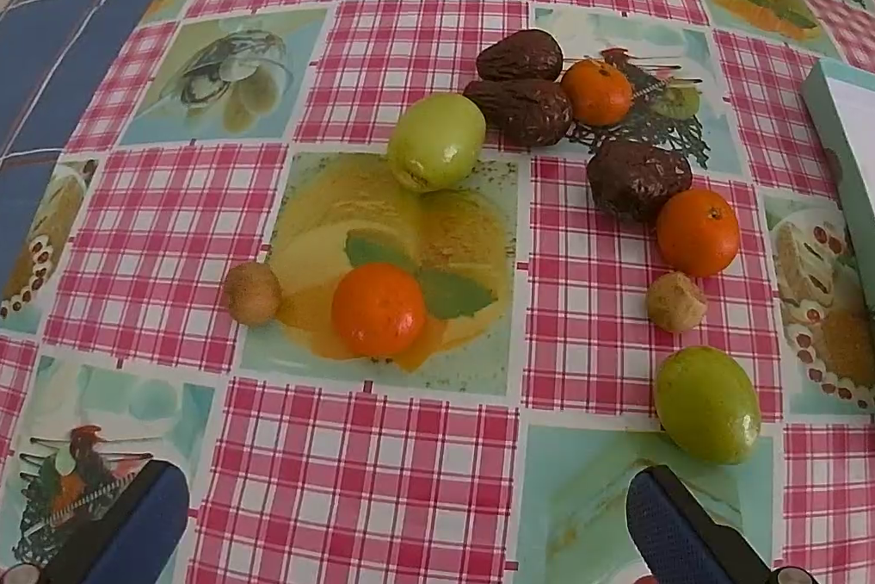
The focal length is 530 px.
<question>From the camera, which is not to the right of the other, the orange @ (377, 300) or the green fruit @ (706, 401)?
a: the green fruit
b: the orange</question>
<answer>b</answer>
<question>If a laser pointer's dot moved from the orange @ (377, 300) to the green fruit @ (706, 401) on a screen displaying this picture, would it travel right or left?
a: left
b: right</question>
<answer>b</answer>
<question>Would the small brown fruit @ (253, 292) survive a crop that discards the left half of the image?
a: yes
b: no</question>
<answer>b</answer>
